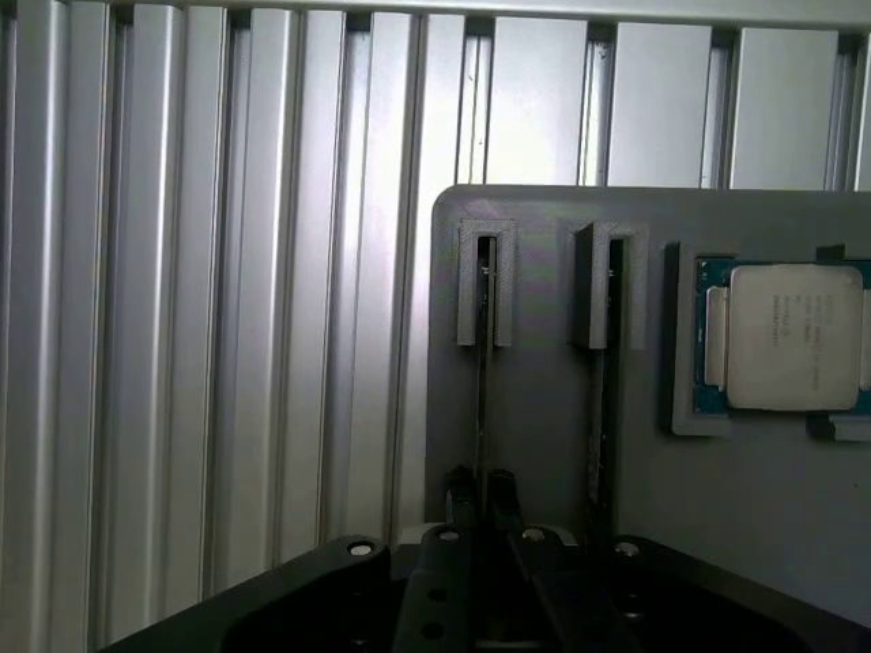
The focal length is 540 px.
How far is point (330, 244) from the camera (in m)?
0.179
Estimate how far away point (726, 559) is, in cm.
16.7
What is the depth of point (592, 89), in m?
0.174
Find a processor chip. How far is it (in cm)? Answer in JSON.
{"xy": [794, 329], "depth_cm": 15.0}
